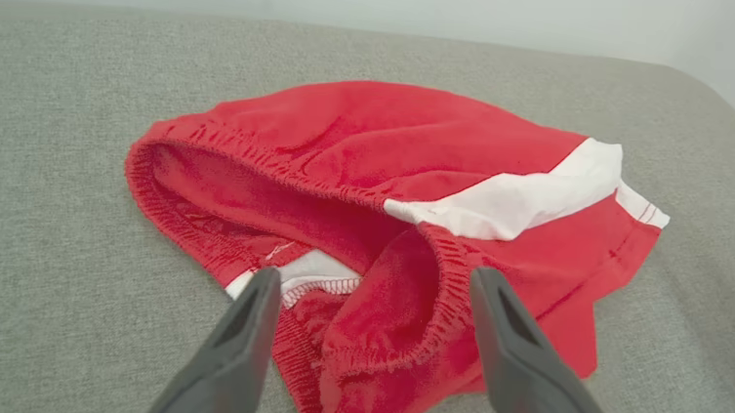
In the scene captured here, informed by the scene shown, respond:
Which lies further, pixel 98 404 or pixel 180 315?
pixel 180 315

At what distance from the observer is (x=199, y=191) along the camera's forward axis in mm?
204

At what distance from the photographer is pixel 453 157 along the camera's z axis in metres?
0.228

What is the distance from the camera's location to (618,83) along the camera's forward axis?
487mm

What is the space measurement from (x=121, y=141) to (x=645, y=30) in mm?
764

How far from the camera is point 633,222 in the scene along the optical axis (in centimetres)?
31.1

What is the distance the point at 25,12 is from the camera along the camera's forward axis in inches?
11.90

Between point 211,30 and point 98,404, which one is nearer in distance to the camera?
point 98,404

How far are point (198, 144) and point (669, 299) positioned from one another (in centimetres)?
28.5

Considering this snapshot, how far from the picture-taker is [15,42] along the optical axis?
0.890 feet

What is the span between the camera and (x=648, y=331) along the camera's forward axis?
269 millimetres

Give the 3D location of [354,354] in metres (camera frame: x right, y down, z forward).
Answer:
(-0.004, 0.052, 0.163)

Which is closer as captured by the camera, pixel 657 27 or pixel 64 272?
pixel 64 272

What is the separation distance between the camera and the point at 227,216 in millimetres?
202

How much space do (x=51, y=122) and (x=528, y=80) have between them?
35.5 centimetres

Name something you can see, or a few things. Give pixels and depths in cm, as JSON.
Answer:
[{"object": "garment", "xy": [383, 138], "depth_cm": 22.0}]

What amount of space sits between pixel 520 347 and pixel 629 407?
8.16 inches

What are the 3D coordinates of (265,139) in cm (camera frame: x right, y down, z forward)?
(-4.3, -2.8, 20.6)
